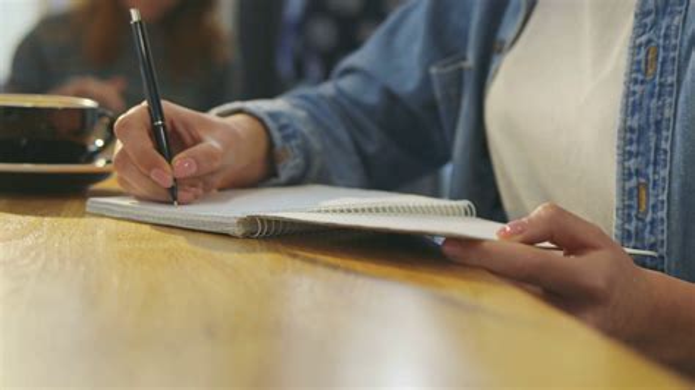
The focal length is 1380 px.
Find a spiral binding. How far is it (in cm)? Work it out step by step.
Location: (376, 207)
Endpoints: (249, 222), (472, 204)
Size in the image = sqrt((472 - 249)^2 + (222 - 204)^2) = 224 px
True size: about 14.2 cm
Distance = focal length * true size / size in the image = 1380 * 14.2 / 224 = 87.5 cm
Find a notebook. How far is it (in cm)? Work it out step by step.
Location: (307, 211)
Endpoints: (87, 207), (645, 251)
Size in the image = sqrt((645 - 87)^2 + (251 - 207)^2) = 560 px
True size: about 34.8 cm
Distance = focal length * true size / size in the image = 1380 * 34.8 / 560 = 85.8 cm
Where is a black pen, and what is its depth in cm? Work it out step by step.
Location: (153, 94)
Endpoints: (134, 9), (176, 204)
Size in the image = sqrt((176 - 134)^2 + (204 - 9)^2) = 199 px
True size: about 13.4 cm
Distance = focal length * true size / size in the image = 1380 * 13.4 / 199 = 92.9 cm
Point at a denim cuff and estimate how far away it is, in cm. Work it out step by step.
Location: (279, 137)
Endpoints: (251, 101), (307, 179)
Size in the image = sqrt((307 - 251)^2 + (179 - 101)^2) = 96 px
True size: about 7.5 cm
Distance = focal length * true size / size in the image = 1380 * 7.5 / 96 = 107.8 cm
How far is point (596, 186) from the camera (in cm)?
98.6
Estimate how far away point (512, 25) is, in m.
1.114
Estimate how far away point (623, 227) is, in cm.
94.8
